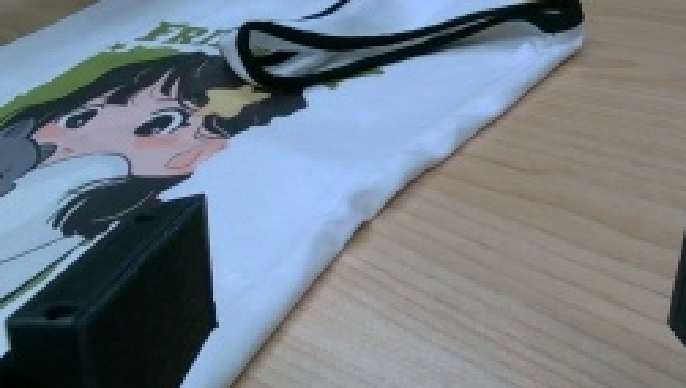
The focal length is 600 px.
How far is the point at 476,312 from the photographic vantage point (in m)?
0.164

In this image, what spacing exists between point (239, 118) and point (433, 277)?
0.134 meters

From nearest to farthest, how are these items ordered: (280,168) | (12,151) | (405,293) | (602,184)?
(405,293) → (602,184) → (280,168) → (12,151)

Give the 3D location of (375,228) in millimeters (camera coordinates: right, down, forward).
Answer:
(11, 11, 201)

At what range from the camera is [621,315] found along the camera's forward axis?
0.506ft

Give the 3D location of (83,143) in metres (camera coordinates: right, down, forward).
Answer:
(-0.117, -0.023, 0.278)

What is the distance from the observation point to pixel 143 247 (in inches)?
3.26

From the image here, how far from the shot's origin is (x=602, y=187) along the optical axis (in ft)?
0.646

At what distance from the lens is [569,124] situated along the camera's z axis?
0.756ft

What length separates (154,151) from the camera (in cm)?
26.1

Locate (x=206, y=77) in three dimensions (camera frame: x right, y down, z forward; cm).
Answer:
(-7.0, -6.1, 31.4)

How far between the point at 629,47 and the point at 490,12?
0.069 m

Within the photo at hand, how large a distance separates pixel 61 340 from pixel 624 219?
0.167m

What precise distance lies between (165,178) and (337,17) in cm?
13.1

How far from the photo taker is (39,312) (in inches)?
2.65

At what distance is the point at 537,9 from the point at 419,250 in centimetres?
15.3

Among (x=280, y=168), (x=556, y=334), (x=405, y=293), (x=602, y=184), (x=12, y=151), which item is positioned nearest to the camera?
(x=556, y=334)

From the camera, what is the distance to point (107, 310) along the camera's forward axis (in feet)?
0.231

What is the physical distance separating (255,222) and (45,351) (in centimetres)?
14.1

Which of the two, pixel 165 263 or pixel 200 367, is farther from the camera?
pixel 200 367

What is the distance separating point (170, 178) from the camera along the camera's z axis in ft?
0.791
